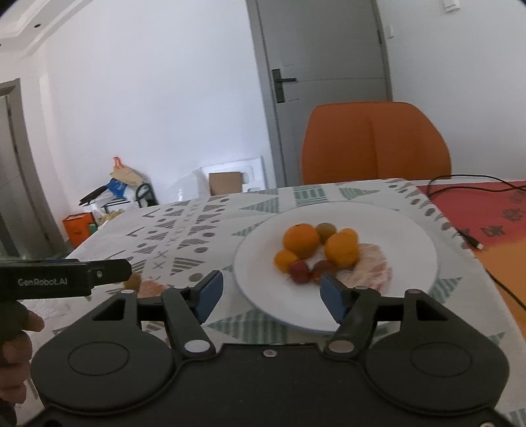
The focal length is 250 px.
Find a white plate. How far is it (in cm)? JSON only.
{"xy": [410, 251], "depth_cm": 22.3}
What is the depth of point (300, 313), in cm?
19.7
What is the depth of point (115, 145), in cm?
168.4
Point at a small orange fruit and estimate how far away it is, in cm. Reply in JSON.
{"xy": [300, 239], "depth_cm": 26.7}
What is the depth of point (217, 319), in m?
0.22
